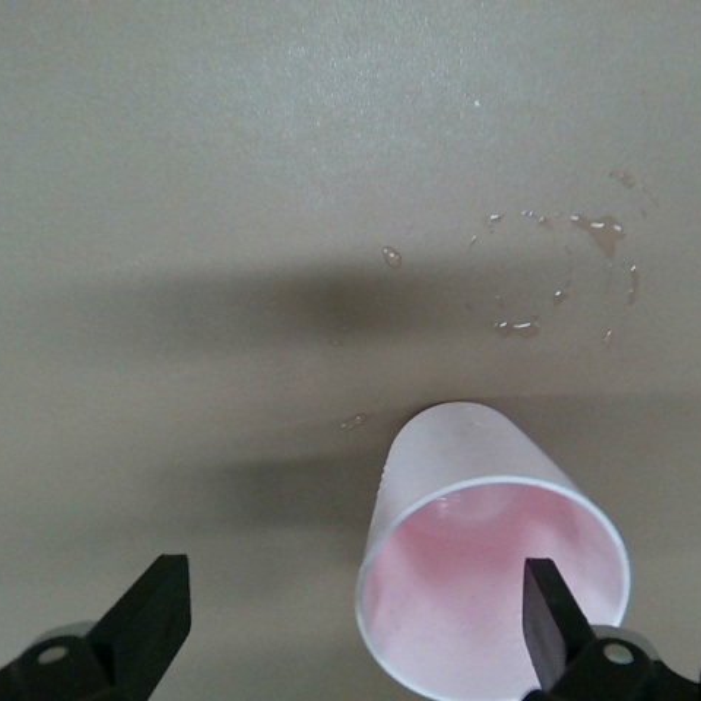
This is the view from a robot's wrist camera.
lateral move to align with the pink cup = Right by 4.3 cm.
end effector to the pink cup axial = 7.1 cm.
